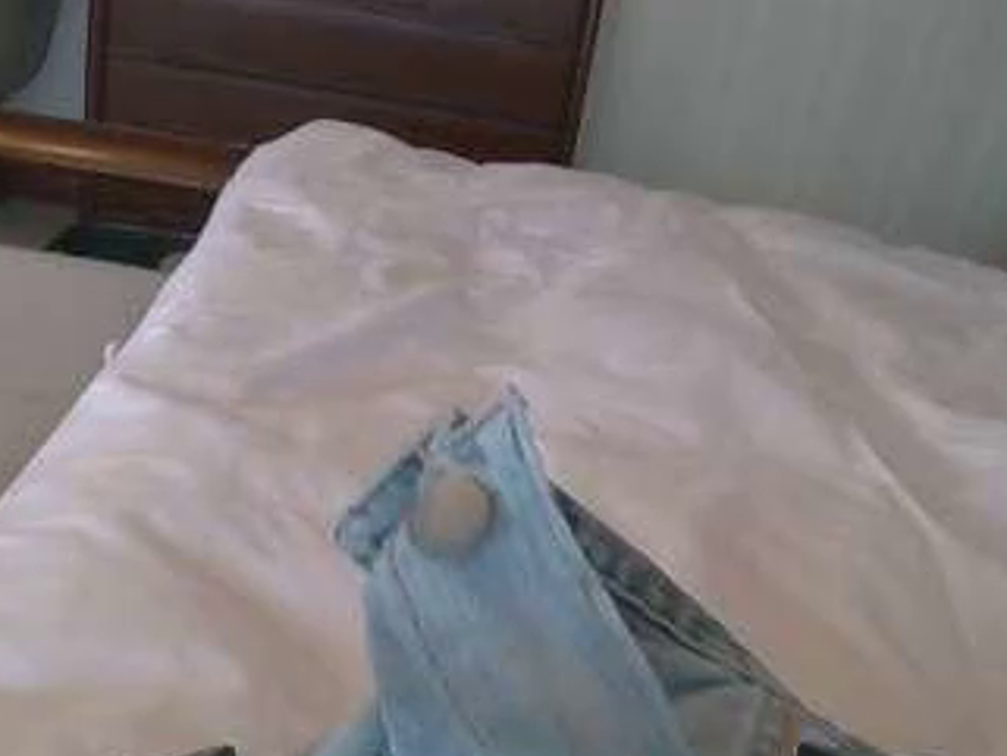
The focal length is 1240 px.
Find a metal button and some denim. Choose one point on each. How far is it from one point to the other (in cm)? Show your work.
Metal button: pixel (453, 516), depth ≈ 23.4 cm
Denim: pixel (563, 723), depth ≈ 22.6 cm
Offset in the image plane ≈ 4.3 cm
Depth offset = 23.4 − 22.6 = 0.8 cm
Straight-line distance = √(offset in the image plane² + depth offset²) = √(4.3² + 0.8²) = 4.4 cm
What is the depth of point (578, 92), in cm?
291.5
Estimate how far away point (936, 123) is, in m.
3.43
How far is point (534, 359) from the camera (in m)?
0.86
